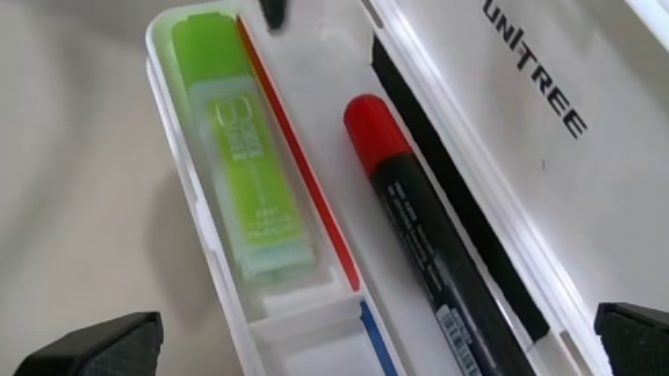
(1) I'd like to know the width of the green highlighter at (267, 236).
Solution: 2.2cm.
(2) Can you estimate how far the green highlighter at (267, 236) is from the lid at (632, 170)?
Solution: 10.3cm.
